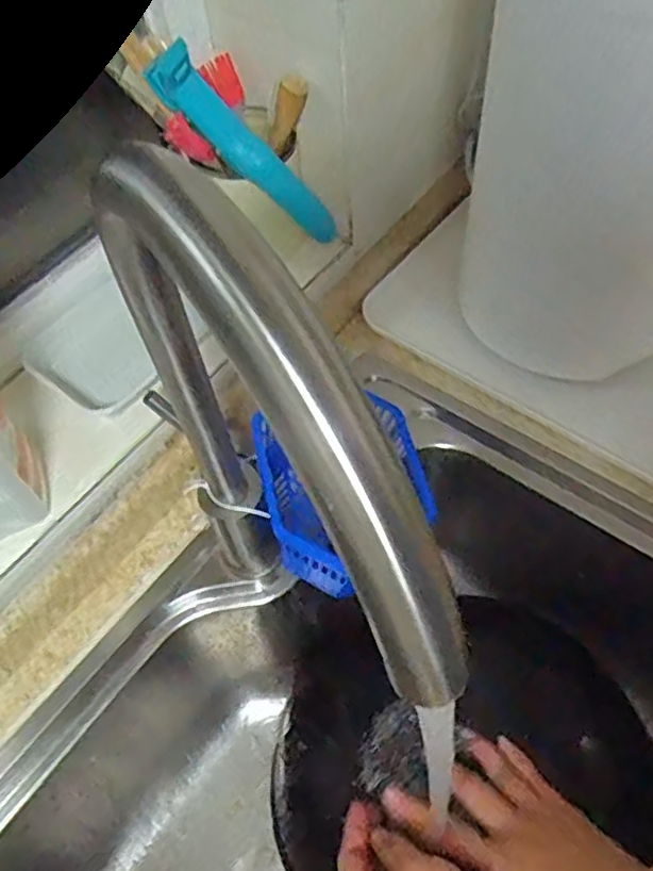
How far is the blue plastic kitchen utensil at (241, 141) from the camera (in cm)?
51.2
